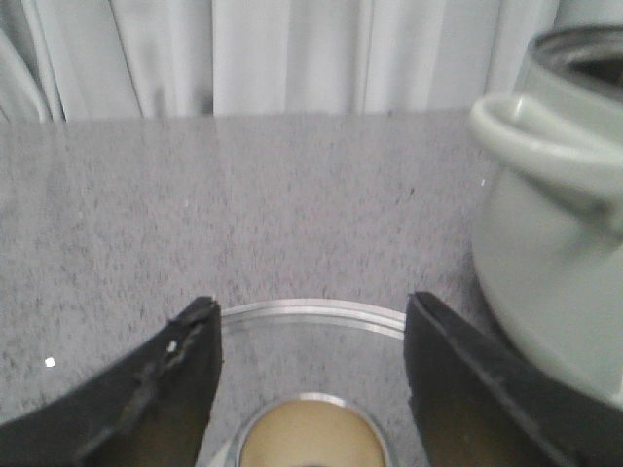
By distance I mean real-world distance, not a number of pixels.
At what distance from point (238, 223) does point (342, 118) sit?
0.258 m

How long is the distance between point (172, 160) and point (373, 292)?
0.247 meters

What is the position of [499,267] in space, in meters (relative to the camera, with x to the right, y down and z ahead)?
(0.088, 0.025, 0.226)

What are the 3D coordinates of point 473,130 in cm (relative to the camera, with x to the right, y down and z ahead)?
(6.2, -3.2, 18.6)

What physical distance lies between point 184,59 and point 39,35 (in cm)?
14.0

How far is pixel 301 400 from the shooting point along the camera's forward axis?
0.142 m

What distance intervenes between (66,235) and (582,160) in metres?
0.312

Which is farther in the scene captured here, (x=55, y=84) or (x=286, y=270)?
(x=55, y=84)

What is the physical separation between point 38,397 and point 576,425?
0.753 feet

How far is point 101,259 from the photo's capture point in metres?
0.310

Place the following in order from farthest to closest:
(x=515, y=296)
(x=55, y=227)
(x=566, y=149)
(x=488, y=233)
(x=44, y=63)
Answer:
(x=44, y=63) > (x=55, y=227) > (x=488, y=233) > (x=515, y=296) > (x=566, y=149)

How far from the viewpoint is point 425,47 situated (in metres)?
0.550

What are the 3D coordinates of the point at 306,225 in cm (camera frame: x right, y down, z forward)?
(-0.4, 0.8, 35.4)

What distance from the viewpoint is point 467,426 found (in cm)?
7.8

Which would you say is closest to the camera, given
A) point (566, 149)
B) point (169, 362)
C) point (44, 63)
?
point (169, 362)

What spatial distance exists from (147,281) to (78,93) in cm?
31.4

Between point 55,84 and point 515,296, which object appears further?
point 55,84

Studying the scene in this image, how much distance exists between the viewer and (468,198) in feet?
1.306

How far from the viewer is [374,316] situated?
27.0cm

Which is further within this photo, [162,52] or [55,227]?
[162,52]

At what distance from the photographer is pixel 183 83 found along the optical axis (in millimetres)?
533

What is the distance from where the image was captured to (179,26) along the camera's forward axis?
1.643 ft

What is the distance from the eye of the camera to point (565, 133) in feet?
0.592
